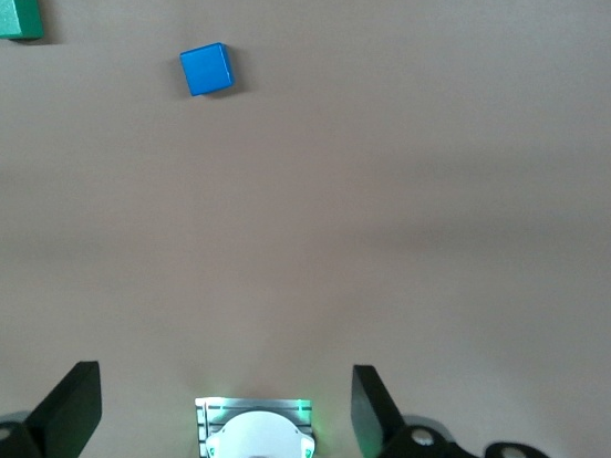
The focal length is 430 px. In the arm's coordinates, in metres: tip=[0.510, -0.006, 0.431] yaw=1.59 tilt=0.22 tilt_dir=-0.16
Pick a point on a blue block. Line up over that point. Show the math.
Blue block: pixel (206, 64)
Spot straight below the gripper: (260, 157)
Offset right in the image ≈ -0.060 m
Offset up in the image ≈ 0.118 m
Image right, in the arm's axes = (cos(yaw), sin(yaw)) = (cos(1.59), sin(1.59)) = (-0.019, 1.000)
Image up, in the arm's axes = (-sin(yaw), cos(yaw)) = (-1.000, -0.019)
Move = offset right × image right + offset up × image up = -0.060 × (-0.019, 1.000) + 0.118 × (-1.000, -0.019) = (-0.117, -0.062) m
Goal = tip + move = (0.510, -0.006) + (-0.117, -0.062) = (0.393, -0.068) m
Distance to move = √((-0.117)² + (-0.062)²) = 0.132 m
Lined up to begin with (within 0.02 m)? 0.132 ≥ 0.02, so no
